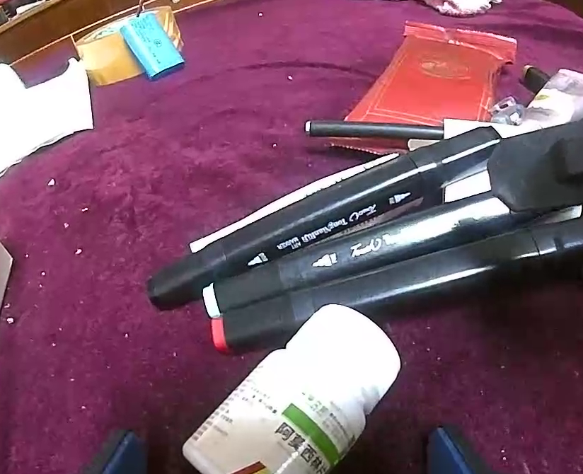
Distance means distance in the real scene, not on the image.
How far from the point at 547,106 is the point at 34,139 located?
0.370 meters

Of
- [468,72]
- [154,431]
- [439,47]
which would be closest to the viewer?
[154,431]

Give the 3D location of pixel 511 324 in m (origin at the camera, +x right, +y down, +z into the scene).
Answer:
(0.077, 0.028, 0.136)

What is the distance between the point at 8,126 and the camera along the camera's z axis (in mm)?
356

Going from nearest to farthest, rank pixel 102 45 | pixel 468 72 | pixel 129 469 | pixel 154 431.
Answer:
1. pixel 129 469
2. pixel 154 431
3. pixel 468 72
4. pixel 102 45

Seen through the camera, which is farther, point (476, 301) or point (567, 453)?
point (476, 301)

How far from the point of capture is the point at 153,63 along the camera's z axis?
0.362 meters

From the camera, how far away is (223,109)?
0.947ft

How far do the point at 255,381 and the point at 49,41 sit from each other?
1.192 m

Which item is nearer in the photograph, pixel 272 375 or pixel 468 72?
pixel 272 375

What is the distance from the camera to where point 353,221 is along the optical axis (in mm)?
152

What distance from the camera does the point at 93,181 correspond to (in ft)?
0.830

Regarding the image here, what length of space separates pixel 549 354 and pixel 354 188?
88mm

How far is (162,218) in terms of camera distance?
0.209 metres

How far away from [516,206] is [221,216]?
13.6 centimetres

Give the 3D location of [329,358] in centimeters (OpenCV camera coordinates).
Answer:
(1.0, 3.0, 10.7)

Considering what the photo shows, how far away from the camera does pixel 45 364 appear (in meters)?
0.155

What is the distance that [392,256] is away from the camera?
139 mm

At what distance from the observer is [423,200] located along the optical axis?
0.153 meters

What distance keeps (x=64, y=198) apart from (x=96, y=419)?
0.531ft

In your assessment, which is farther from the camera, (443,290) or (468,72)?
(468,72)

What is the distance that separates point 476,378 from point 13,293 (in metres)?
0.214

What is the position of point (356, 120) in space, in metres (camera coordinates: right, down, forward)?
(0.033, -0.060, 0.216)
